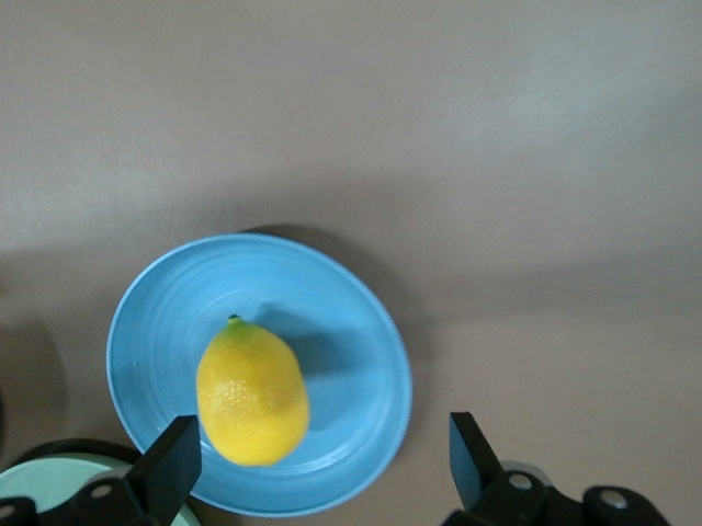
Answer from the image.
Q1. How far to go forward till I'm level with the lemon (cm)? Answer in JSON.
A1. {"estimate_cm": 6.5}

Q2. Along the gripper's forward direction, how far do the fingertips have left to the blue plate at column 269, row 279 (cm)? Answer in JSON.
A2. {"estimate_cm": 11.0}

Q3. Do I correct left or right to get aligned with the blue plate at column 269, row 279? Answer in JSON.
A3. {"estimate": "left"}

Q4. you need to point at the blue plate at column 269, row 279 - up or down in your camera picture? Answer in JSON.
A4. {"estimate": "up"}

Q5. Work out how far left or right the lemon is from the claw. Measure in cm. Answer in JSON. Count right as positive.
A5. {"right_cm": -4.3}

